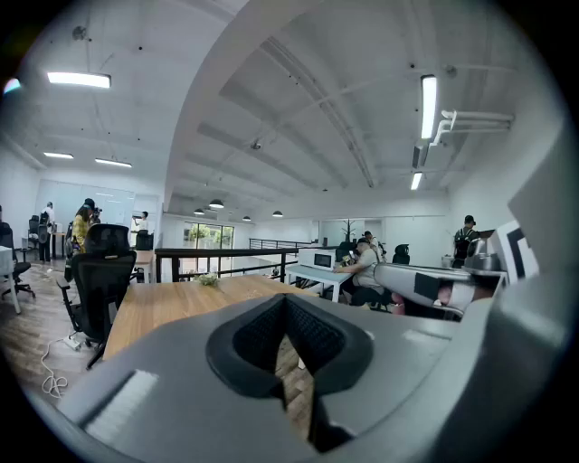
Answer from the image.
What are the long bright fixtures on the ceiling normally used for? They are used to light up the room.
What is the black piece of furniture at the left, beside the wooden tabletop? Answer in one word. Chair
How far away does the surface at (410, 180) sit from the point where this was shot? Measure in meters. Approx. 4.0 m
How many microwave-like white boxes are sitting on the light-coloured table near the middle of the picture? Just one
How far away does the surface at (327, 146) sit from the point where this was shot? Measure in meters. Approx. 3.3 m
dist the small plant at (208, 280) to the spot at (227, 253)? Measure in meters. Approx. 0.4 m
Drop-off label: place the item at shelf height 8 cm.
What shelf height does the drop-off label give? The label gives a shelf height of 8 cm.
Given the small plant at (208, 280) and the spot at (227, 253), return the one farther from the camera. The spot at (227, 253)
